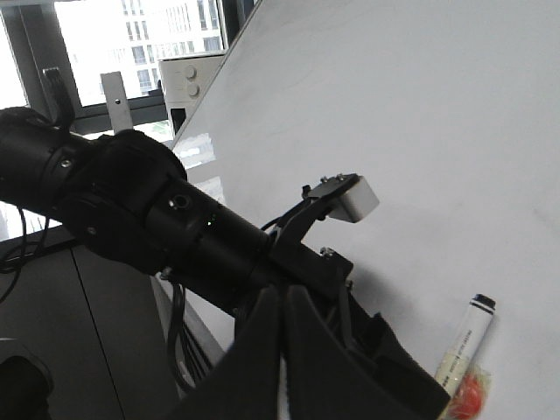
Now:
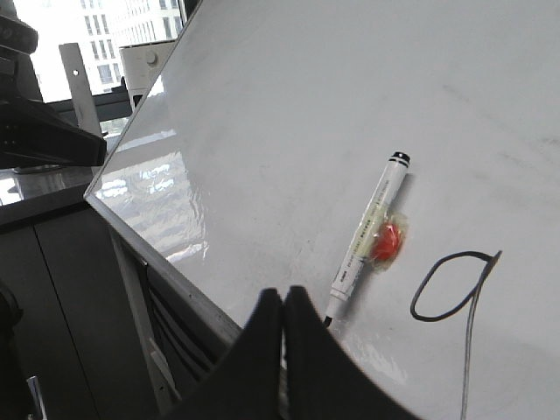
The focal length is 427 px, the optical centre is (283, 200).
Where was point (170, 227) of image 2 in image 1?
hidden
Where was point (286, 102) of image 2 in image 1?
hidden
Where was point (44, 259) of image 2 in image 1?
[80, 282]
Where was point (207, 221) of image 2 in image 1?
hidden
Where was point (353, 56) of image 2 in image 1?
[420, 140]
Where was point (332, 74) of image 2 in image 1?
[396, 156]
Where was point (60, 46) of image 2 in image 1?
[103, 76]
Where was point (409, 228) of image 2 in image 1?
[492, 385]
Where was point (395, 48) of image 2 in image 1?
[472, 143]
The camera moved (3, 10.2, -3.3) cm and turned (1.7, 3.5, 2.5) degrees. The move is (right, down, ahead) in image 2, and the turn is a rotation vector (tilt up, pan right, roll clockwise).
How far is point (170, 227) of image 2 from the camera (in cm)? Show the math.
Match in image 1: hidden, so can't triangulate
Depth by eye ≈ 57.7 cm
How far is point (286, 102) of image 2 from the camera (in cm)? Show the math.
Match in image 1: hidden, so can't triangulate
Depth by eye ≈ 51.0 cm
